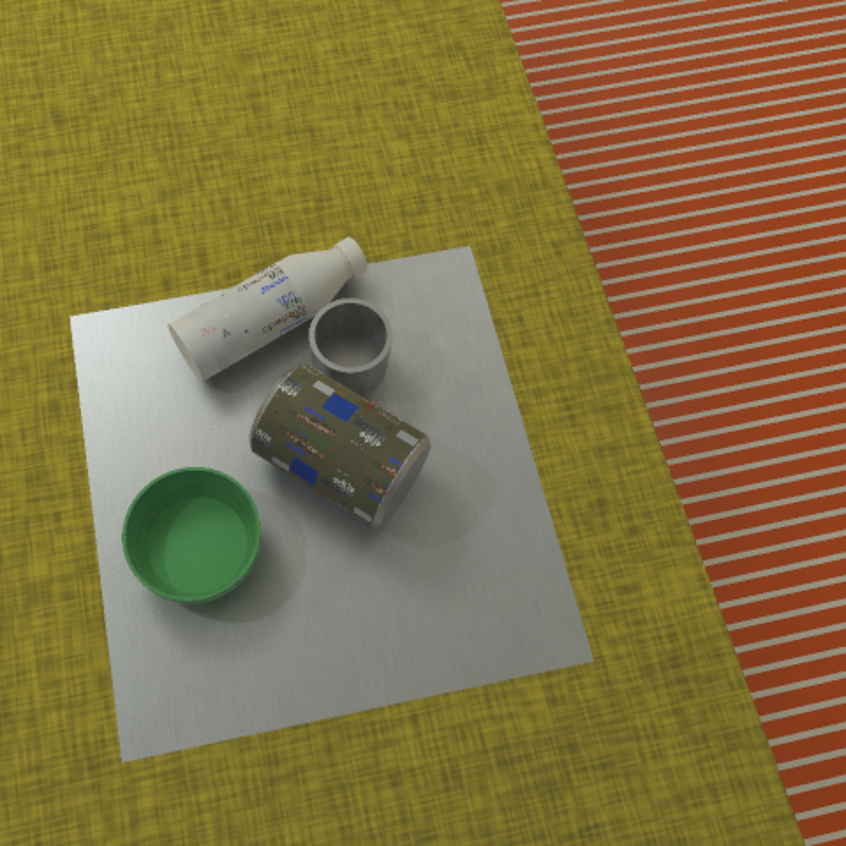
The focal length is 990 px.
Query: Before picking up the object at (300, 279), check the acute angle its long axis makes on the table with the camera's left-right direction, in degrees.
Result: 36°.
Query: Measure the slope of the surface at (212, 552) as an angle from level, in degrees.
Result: 0°.
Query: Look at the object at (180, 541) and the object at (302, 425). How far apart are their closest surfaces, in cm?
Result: 2.5 cm.
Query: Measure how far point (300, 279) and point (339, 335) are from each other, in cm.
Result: 5.6 cm.
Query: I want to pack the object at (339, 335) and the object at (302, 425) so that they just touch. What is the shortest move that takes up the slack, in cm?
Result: 0.5 cm.
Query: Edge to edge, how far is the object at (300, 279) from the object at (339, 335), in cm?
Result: 1.1 cm.
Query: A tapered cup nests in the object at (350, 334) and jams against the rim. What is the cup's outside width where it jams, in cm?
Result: 5.3 cm.
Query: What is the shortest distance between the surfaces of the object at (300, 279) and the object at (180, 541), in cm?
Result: 7.5 cm.
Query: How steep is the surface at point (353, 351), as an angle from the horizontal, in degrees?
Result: 0°.
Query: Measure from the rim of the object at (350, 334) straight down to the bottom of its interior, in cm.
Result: 4.1 cm.
